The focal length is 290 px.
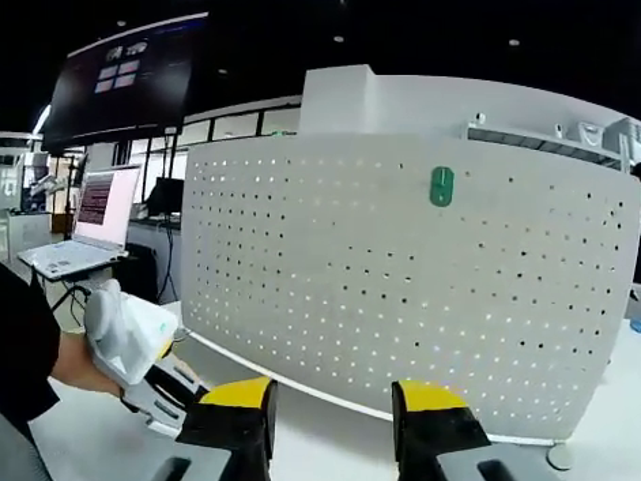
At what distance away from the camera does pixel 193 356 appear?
445mm

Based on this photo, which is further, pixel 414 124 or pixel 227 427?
pixel 414 124

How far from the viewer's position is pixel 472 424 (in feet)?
0.207

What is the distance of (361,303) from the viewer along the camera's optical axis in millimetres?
348

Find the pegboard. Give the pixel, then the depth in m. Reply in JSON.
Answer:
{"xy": [395, 280], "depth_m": 0.327}

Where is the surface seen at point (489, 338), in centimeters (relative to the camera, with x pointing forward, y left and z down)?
(27.8, -19.4, 11.2)

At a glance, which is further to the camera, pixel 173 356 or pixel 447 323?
pixel 447 323

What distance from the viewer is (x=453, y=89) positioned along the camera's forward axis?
2.408 metres

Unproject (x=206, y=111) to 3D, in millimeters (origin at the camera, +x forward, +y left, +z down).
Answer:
(4362, 1982, -2238)

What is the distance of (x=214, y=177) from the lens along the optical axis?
455 mm

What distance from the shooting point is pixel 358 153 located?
0.337 m

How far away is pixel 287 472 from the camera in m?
0.235

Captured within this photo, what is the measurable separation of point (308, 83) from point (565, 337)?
3.319 meters

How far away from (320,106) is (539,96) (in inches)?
92.61

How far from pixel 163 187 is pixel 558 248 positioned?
9.963 feet

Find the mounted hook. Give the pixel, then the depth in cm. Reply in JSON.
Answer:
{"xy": [440, 185], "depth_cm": 29.5}

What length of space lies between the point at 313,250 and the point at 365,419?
24.5 centimetres

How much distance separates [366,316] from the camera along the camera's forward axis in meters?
0.345

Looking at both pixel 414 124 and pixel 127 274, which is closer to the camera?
pixel 127 274
